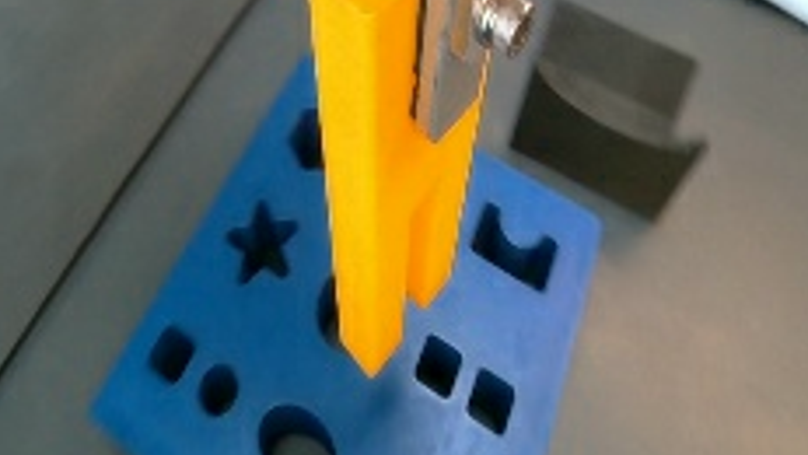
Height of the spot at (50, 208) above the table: 3.2 cm
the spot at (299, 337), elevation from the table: 5.0 cm
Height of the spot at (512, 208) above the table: 4.9 cm
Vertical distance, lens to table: 35.5 cm
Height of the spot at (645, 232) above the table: 0.0 cm
